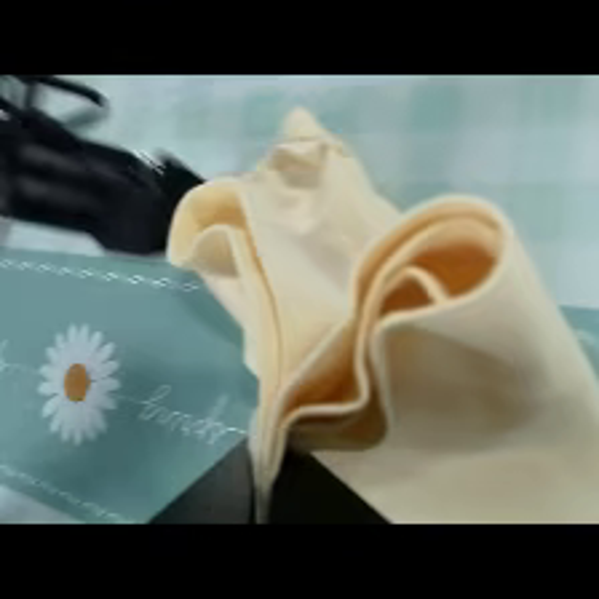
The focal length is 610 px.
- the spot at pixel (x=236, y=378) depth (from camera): 531 millimetres
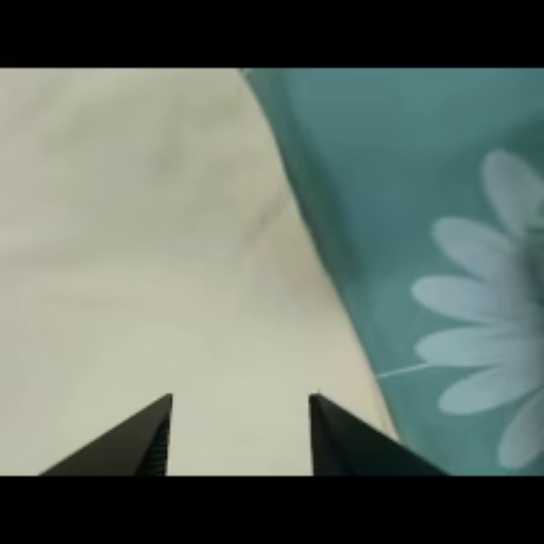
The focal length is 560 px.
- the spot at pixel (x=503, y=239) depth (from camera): 177 millimetres
